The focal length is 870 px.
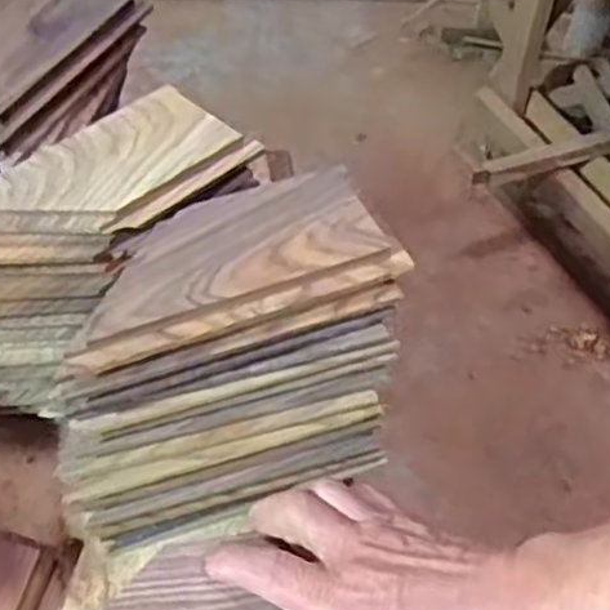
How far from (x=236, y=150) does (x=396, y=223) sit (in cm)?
128.3

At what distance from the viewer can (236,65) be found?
2170 millimetres

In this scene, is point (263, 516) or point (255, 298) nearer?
point (263, 516)

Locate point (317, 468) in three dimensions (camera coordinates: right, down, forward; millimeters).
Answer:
(9, 109, 574)

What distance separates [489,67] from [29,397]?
1876mm

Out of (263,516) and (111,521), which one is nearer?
(263,516)

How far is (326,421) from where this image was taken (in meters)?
0.551

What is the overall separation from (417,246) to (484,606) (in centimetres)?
141.8

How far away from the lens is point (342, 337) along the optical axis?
0.509 meters

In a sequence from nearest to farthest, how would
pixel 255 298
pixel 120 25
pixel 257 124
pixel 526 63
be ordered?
1. pixel 255 298
2. pixel 120 25
3. pixel 526 63
4. pixel 257 124

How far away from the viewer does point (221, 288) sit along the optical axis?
18.42 inches

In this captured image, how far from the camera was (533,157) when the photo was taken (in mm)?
1738

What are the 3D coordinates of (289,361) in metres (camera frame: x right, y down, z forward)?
(-0.009, 0.033, 0.507)

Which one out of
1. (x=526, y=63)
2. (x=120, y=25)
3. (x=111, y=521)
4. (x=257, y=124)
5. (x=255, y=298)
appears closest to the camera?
(x=255, y=298)

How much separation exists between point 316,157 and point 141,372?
162.3 cm

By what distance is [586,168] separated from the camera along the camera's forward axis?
1.726 metres

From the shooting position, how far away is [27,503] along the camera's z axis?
0.577 metres

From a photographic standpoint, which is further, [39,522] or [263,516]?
[39,522]

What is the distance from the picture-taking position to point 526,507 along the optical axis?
4.337 feet

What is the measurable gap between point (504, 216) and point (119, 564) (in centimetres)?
148.6

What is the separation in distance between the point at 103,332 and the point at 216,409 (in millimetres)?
101

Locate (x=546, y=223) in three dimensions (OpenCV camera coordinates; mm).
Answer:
(493, -166, 1804)

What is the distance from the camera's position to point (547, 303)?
172.1 centimetres
